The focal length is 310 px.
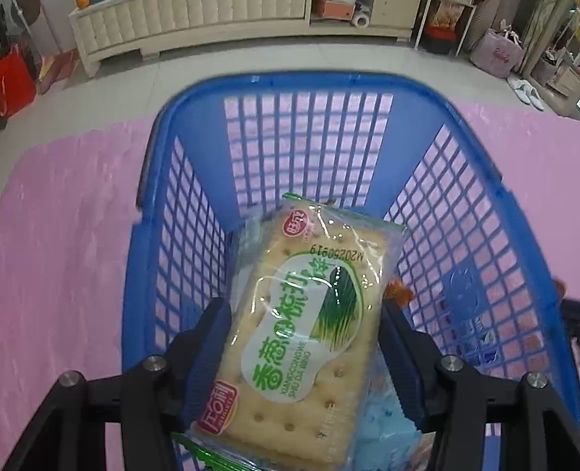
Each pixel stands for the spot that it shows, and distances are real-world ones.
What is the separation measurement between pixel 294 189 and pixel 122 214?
0.590 feet

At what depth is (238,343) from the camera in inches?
4.35

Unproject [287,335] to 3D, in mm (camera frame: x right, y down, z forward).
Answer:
(-1, 37, 110)

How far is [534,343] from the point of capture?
0.349 feet

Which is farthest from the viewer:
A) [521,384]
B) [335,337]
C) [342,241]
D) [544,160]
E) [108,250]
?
[544,160]

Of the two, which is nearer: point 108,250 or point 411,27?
point 108,250

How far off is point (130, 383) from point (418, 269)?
20.0cm

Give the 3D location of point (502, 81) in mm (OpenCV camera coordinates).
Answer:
(1237, -885, 1306)

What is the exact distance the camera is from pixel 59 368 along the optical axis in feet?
0.663

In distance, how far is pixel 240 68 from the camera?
1146 mm

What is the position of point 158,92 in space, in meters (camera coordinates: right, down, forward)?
(-0.538, -0.571, 1.065)

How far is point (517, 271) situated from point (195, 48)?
5.092 feet

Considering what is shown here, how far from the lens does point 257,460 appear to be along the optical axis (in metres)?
0.083

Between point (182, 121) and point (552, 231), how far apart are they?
0.435 meters

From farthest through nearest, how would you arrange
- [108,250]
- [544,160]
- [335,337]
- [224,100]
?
[544,160] → [108,250] → [224,100] → [335,337]

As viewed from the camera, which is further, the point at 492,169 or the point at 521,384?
the point at 492,169

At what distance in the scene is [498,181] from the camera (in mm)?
134

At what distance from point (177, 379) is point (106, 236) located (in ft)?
0.838

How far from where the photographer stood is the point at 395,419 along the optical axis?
118 millimetres

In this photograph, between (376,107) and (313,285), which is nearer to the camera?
(313,285)

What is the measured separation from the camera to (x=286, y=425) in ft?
0.295

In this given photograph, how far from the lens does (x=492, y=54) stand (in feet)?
3.995

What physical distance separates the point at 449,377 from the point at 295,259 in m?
0.078
